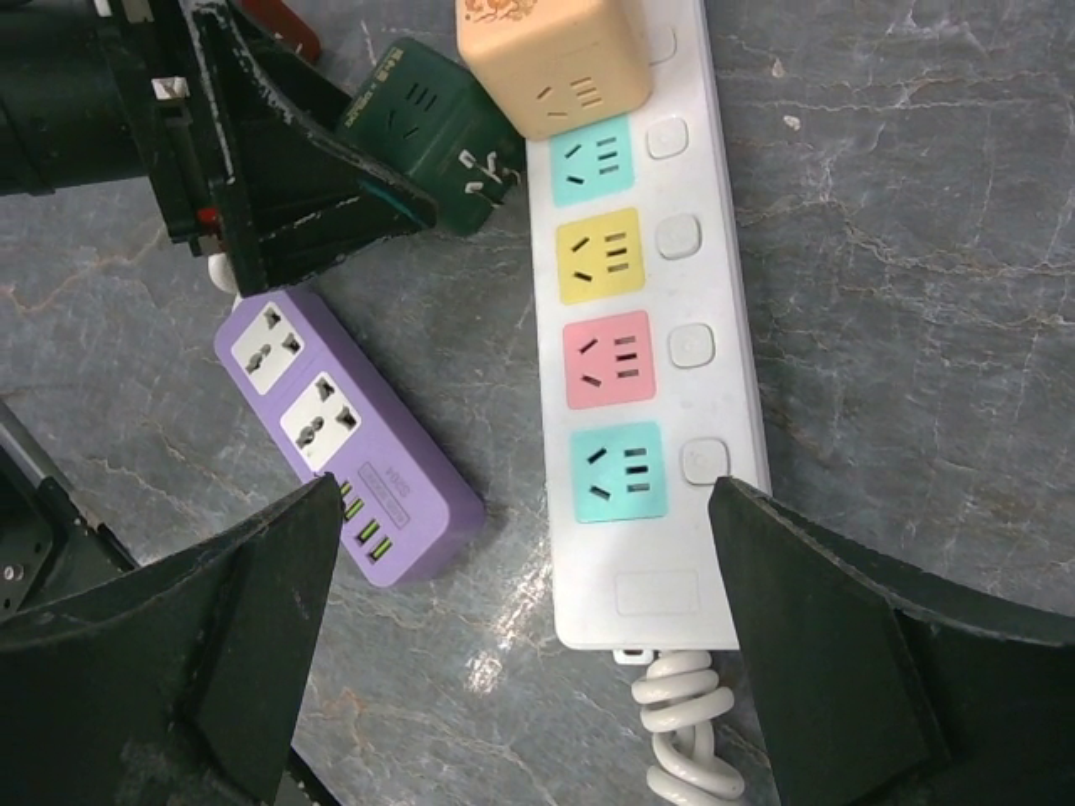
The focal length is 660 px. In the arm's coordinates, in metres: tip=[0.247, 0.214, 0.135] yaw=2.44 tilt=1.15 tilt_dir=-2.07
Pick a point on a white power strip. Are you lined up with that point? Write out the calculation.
White power strip: pixel (650, 410)
Where the gripper would land, going straight down: (633, 519)
Gap right in the picture ≈ 0.008 m
Gap up in the picture ≈ 0.038 m
Picture right, in the arm's axes = (cos(yaw), sin(yaw)) = (cos(2.44), sin(2.44)) = (-0.764, 0.645)
Picture up, in the arm's axes = (-sin(yaw), cos(yaw)) = (-0.645, -0.764)
Move = gap right × picture right + gap up × picture up = 0.008 × (-0.764, 0.645) + 0.038 × (-0.645, -0.764) = (-0.031, -0.024) m
New position = tip + move = (0.247, 0.214) + (-0.031, -0.024) = (0.216, 0.190) m
Distance to move = √((-0.031)² + (-0.024)²) = 0.039 m
Lined up (within 0.02 m)? 0.039 ≥ 0.02, so no
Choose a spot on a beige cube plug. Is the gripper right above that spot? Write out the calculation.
Beige cube plug: pixel (561, 62)
Where the gripper would land, going straight down: (633, 519)
Gap right in the picture ≈ -0.006 m
Gap up in the picture ≈ 0.154 m
Picture right, in the arm's axes = (cos(yaw), sin(yaw)) = (cos(2.44), sin(2.44)) = (-0.764, 0.645)
Picture up, in the arm's axes = (-sin(yaw), cos(yaw)) = (-0.645, -0.764)
Move = gap right × picture right + gap up × picture up = -0.006 × (-0.764, 0.645) + 0.154 × (-0.645, -0.764) = (-0.095, -0.122) m
New position = tip + move = (0.247, 0.214) + (-0.095, -0.122) = (0.152, 0.092) m
Distance to move = √((-0.095)² + (-0.122)²) = 0.155 m
Lined up (within 0.02 m)? 0.155 ≥ 0.02, so no
